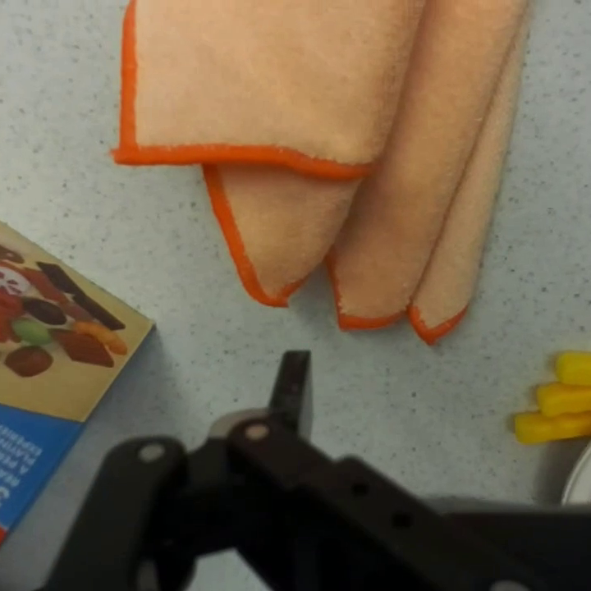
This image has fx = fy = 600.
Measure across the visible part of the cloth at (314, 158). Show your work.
Actual size: about 13.4 cm
Opposite edges: (119, 142), (502, 174)
Size in the image = sqrt((502 - 119)^2 + (174 - 142)^2) = 384 px
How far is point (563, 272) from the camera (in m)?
0.25
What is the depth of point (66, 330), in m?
0.24
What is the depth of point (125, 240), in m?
0.27
